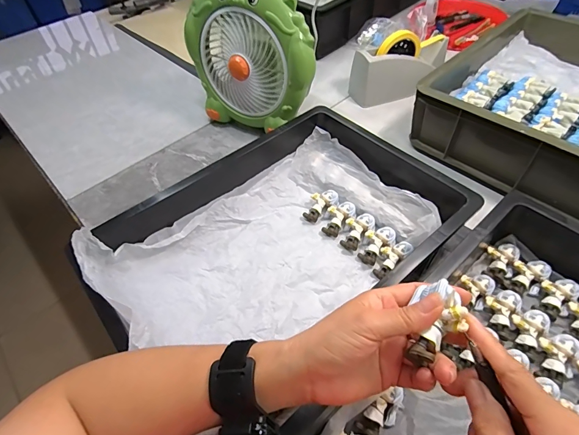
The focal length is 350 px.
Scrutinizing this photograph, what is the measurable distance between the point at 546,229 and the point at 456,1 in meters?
0.714

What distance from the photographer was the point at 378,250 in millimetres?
469

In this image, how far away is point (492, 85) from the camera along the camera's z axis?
595mm

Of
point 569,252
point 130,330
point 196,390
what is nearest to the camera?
point 196,390

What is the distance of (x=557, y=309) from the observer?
405 millimetres

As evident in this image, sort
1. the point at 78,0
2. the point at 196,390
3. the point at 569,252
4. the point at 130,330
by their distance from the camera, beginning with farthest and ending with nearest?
the point at 78,0 > the point at 569,252 > the point at 130,330 > the point at 196,390

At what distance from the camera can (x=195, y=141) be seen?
2.182 ft

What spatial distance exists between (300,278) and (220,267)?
0.364ft

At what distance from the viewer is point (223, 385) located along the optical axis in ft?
0.795

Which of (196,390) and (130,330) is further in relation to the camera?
(130,330)

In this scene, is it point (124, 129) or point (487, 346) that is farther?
point (124, 129)

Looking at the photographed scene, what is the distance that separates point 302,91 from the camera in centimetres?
56.7

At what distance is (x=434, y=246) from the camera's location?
0.397 meters

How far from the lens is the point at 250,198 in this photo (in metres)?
0.539

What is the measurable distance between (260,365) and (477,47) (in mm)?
635

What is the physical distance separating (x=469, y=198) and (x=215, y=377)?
1.181 ft

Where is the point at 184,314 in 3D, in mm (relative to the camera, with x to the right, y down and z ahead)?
(-131, 121, 431)

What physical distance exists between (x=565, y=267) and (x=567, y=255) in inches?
0.60

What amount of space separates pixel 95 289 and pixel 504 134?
0.561 meters

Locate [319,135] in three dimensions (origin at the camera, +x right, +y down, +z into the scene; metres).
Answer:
(0.049, -0.135, 0.570)

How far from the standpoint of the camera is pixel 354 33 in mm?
845

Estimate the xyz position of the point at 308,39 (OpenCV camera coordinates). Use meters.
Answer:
(0.028, -0.260, 0.507)
